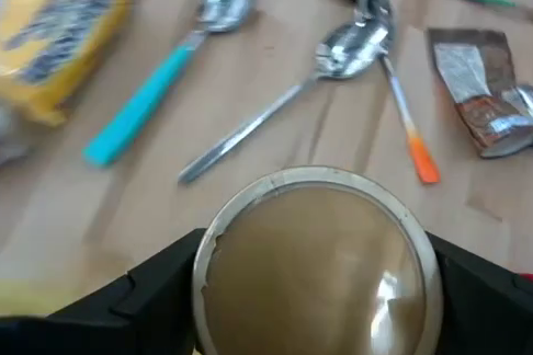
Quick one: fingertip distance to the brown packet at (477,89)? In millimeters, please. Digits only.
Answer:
268
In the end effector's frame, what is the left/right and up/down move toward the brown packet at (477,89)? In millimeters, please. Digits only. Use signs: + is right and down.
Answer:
(160, -26)
